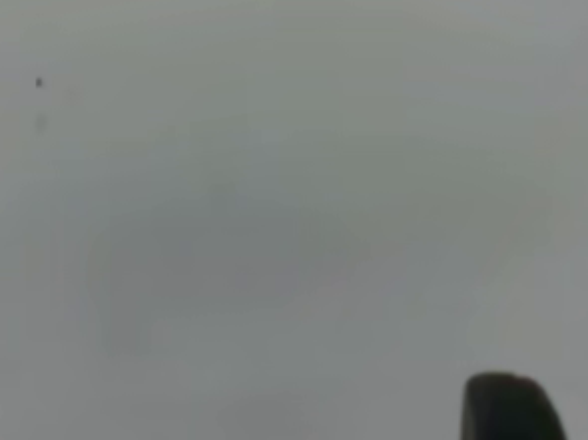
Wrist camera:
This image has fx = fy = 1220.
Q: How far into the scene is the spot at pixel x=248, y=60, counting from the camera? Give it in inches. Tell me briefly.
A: In this image, the depth of the spot at pixel x=248, y=60 is roughly 21.8 inches.
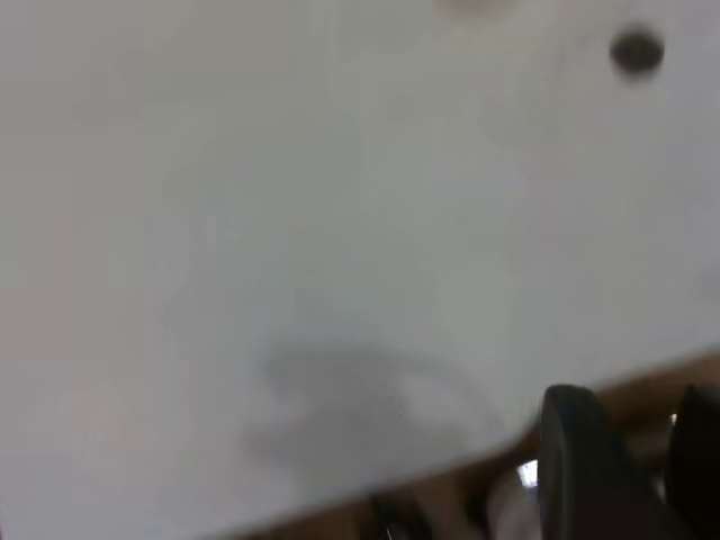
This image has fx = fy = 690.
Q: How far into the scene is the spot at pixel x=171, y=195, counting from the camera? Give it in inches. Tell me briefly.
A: In this image, the depth of the spot at pixel x=171, y=195 is roughly 22.8 inches.
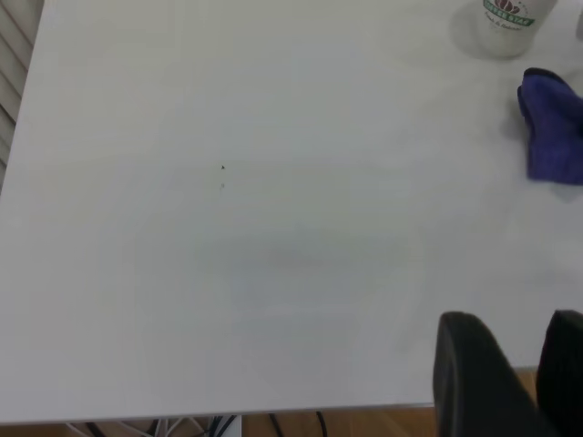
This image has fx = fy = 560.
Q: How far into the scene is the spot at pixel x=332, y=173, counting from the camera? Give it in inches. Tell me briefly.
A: In this image, the depth of the spot at pixel x=332, y=173 is roughly 21.9 inches.
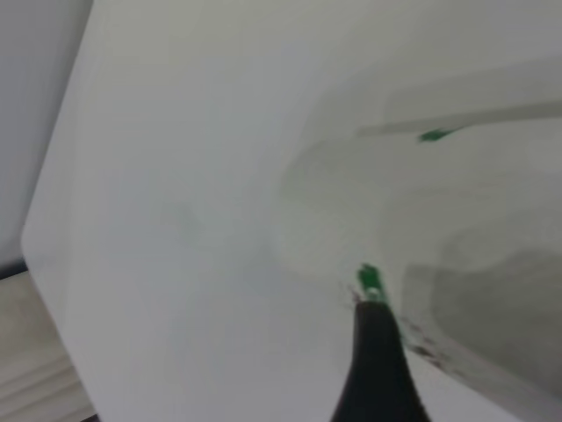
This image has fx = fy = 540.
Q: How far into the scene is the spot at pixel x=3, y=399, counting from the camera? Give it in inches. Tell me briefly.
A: In this image, the depth of the spot at pixel x=3, y=399 is roughly 26.1 inches.
